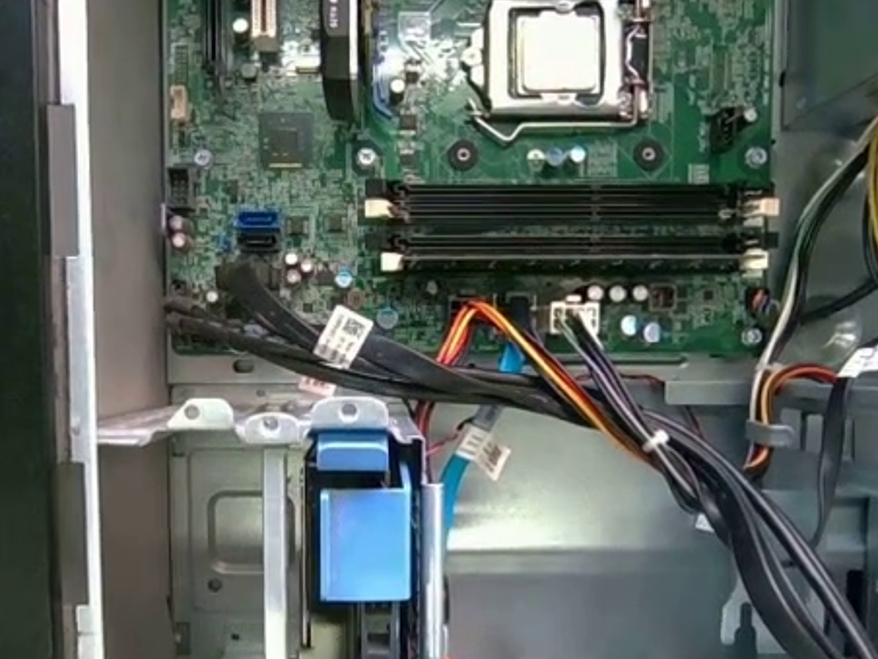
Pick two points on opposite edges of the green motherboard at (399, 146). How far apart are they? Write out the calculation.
Actual span ≈ 24.3 cm
Opposite edges: (169, 146), (772, 146)
Span in the image = 772 − 169 = 603 px
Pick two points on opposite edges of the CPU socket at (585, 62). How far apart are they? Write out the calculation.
Actual span ≈ 7.3 cm
Opposite edges: (467, 70), (649, 59)
Span in the image = √((649 − 467)² + (70 − 59)²) = 182 px
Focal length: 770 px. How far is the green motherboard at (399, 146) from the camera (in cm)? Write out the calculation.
Depth = focal length × actual span / span in the image = 770 × 24.3 / 603 = 31.0 cm
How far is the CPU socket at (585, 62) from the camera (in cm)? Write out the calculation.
Depth = focal length × actual span / span in the image = 770 × 7.3 / 182 = 30.9 cm
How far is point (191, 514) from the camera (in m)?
0.33
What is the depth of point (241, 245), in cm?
30.7
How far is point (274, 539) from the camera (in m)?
0.18
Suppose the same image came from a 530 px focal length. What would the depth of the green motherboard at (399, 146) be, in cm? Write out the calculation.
Depth = focal length × actual span / span in the image = 530 × 24.3 / 603 = 21.4 cm
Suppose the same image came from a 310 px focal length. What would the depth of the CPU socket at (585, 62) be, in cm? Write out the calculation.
Depth = focal length × actual span / span in the image = 310 × 7.3 / 182 = 12.4 cm
